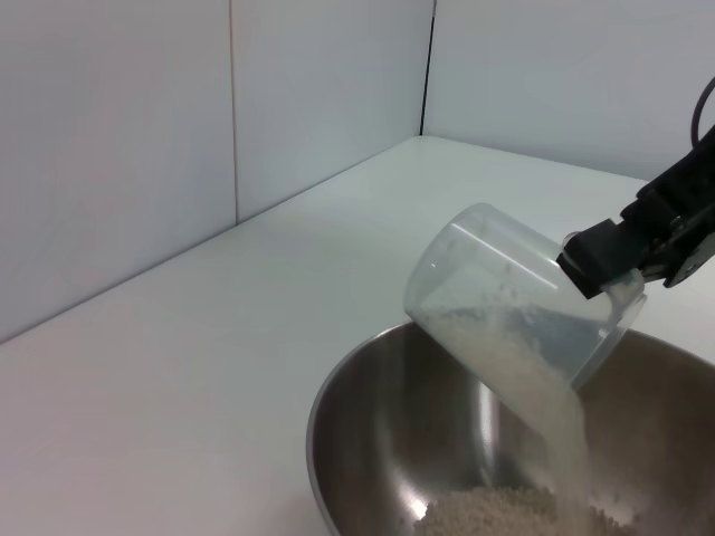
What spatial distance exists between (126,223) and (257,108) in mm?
176

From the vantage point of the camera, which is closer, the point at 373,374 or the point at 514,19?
the point at 373,374

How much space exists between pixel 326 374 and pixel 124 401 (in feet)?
0.433

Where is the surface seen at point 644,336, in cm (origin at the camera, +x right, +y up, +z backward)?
(15.9, -3.6, -37.2)

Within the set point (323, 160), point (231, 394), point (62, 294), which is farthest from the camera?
point (323, 160)

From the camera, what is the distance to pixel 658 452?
357mm

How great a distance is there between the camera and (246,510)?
0.362 metres

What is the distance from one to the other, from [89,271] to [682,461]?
0.423m

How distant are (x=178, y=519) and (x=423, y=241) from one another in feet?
1.247

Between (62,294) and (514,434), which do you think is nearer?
(514,434)

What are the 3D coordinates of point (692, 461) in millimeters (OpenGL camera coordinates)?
(171, -96, -344)

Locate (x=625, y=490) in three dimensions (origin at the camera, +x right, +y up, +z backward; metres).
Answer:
(0.145, -0.116, -0.363)

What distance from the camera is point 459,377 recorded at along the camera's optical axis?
15.41 inches

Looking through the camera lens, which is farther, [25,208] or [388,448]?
[25,208]

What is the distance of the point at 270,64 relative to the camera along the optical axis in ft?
2.097

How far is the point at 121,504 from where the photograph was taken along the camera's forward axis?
0.363 meters

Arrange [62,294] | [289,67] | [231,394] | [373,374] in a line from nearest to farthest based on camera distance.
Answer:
1. [373,374]
2. [231,394]
3. [62,294]
4. [289,67]

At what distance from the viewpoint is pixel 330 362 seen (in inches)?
18.93

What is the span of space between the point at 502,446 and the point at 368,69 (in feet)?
1.741

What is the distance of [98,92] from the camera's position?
486mm

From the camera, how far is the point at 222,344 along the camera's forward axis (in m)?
0.495

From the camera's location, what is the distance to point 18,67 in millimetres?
430

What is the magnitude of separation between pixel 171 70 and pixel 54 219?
0.487ft
